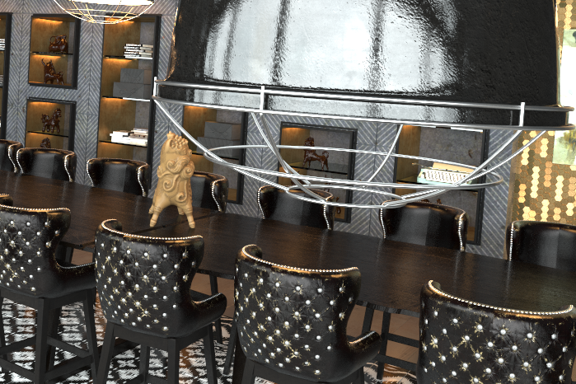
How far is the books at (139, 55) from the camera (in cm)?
799.0
